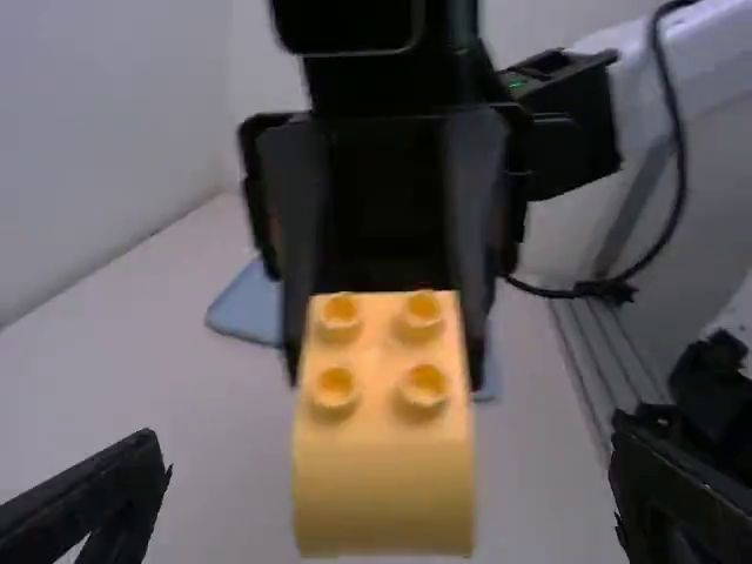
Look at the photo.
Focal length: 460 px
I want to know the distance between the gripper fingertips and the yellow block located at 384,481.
0.019m.
